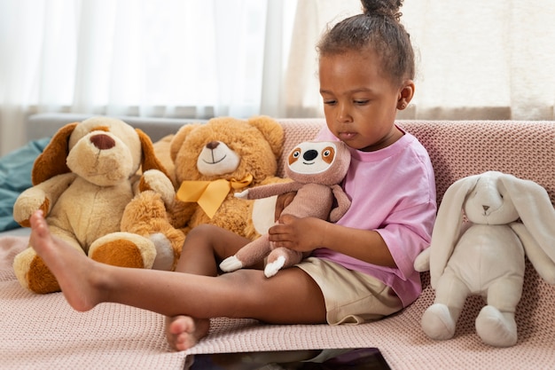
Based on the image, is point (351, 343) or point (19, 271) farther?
point (19, 271)

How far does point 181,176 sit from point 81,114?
2.99 feet

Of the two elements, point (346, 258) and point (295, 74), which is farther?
point (295, 74)

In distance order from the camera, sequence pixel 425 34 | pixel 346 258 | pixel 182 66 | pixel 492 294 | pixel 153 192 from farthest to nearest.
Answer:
1. pixel 182 66
2. pixel 425 34
3. pixel 153 192
4. pixel 346 258
5. pixel 492 294

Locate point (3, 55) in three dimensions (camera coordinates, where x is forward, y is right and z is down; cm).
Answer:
(247, -110, -52)

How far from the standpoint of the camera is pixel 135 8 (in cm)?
221

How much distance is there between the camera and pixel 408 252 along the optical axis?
3.67ft

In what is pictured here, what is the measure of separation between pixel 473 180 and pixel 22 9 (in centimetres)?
203

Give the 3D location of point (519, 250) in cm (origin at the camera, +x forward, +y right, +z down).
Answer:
(102, 40, 11)

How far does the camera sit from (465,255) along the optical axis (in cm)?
104

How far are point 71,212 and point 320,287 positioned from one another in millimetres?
652

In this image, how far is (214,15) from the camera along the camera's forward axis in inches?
81.6

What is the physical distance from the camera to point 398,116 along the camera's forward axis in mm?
1870

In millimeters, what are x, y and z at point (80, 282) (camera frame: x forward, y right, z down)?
(926, -298, 147)

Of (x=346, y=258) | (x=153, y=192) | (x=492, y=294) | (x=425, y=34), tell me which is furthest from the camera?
(x=425, y=34)

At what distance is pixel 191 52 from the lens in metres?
2.18

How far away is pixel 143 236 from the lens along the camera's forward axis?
1354 millimetres

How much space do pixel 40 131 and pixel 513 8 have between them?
5.16 feet

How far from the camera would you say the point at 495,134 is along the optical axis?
3.97 feet

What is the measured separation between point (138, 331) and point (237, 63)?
1.21 m

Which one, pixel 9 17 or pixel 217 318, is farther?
pixel 9 17

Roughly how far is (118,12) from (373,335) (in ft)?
5.34

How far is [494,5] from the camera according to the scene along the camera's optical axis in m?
1.69
